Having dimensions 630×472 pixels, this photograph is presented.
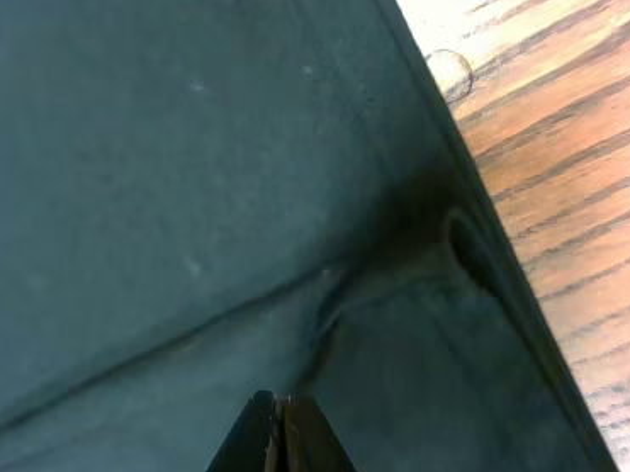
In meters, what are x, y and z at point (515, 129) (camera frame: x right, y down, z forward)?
(0.051, -0.027, 0.144)

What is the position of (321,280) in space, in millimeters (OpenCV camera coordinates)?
(2, 13, 162)

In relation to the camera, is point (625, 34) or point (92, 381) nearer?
point (625, 34)

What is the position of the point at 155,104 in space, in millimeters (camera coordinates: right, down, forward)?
(-48, -39, 161)

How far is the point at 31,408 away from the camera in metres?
0.193

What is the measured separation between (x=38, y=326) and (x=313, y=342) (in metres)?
0.097

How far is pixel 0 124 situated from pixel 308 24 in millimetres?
105

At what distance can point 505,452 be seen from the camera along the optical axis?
0.163m

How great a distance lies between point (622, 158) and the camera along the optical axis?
14.1 cm

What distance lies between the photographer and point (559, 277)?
5.92 inches

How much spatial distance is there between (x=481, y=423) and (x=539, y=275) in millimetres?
46

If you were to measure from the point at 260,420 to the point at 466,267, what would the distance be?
0.089m

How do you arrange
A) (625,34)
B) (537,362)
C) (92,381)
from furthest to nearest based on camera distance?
(92,381), (537,362), (625,34)

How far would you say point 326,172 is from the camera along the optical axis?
155mm

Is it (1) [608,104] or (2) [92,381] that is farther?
(2) [92,381]

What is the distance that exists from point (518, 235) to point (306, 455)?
10.1 centimetres

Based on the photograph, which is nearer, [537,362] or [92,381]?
[537,362]

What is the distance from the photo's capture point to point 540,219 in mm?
148

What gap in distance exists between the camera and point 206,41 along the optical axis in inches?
6.06

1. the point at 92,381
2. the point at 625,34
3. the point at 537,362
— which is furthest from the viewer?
the point at 92,381

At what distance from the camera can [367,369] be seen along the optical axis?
166 millimetres

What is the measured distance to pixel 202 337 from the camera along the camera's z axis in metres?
0.174

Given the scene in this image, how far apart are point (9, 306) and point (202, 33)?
0.116m
